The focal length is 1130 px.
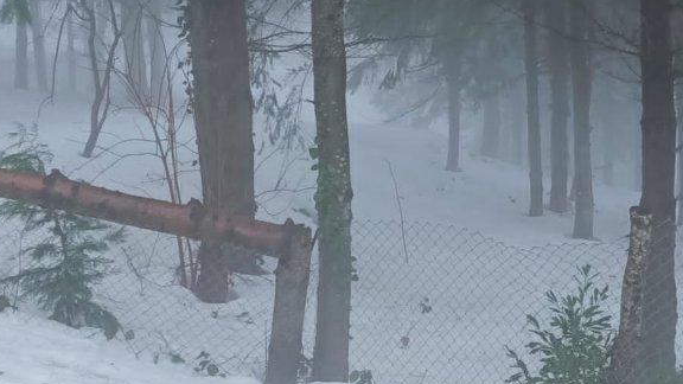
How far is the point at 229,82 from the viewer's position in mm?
11597

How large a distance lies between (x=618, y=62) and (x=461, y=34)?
19.8 ft

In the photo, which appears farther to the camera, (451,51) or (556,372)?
(451,51)

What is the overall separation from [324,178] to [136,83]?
3817mm

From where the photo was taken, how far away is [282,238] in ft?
23.5

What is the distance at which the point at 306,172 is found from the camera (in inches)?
788

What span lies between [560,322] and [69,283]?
11.5 feet

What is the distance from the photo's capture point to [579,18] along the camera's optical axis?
54.5 ft

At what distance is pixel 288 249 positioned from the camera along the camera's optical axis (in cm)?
720

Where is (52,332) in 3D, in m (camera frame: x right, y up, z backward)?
(-1.98, -0.97, -7.93)

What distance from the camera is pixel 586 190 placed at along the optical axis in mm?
19212

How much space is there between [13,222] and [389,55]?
12329mm

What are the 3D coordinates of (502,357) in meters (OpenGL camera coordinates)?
(1.47, -1.52, -10.26)

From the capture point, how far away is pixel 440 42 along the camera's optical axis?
67.0ft

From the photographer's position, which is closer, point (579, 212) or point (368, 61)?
point (579, 212)

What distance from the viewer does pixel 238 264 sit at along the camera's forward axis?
38.8ft

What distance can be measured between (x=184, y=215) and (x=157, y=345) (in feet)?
5.74

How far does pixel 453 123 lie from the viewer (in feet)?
93.0

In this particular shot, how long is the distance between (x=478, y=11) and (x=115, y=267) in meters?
9.18

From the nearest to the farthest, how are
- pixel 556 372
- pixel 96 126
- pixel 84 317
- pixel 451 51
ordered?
pixel 556 372 → pixel 84 317 → pixel 96 126 → pixel 451 51

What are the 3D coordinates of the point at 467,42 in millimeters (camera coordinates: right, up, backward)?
(2414, 2861, -21489)

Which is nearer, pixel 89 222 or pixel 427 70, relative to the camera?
pixel 89 222

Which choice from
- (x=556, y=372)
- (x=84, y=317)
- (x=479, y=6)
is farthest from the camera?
(x=479, y=6)
